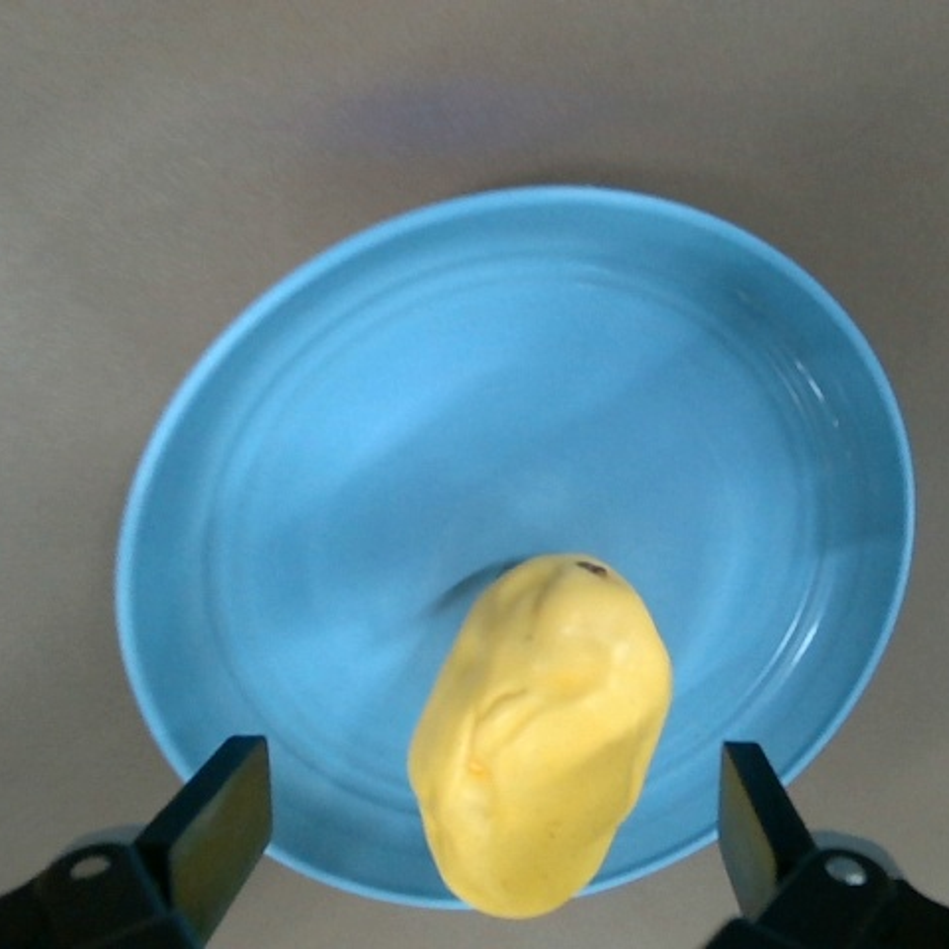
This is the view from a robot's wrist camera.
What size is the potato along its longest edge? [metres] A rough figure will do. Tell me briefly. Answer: About 0.09 m.
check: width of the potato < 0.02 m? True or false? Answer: False
